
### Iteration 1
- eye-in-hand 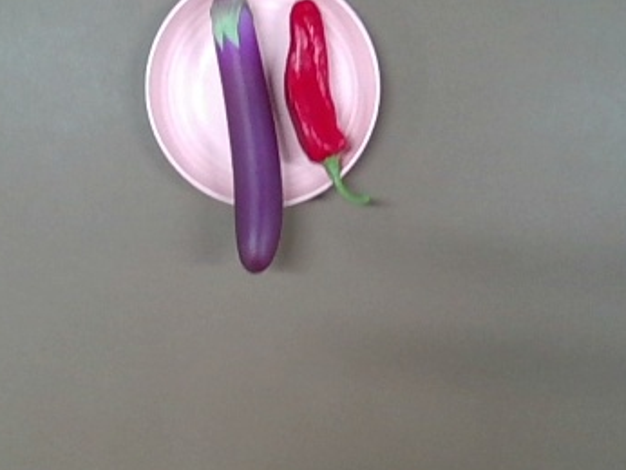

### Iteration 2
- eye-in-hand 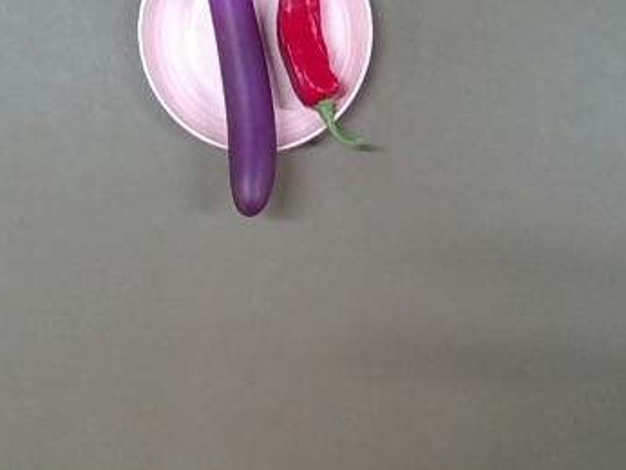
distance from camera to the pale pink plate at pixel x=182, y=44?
Approx. 0.619 m
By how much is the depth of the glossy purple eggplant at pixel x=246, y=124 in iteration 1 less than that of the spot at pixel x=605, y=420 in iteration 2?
0.103 m
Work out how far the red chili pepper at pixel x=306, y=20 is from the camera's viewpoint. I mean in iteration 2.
Approx. 0.585 m
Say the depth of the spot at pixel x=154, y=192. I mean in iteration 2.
Approx. 0.641 m
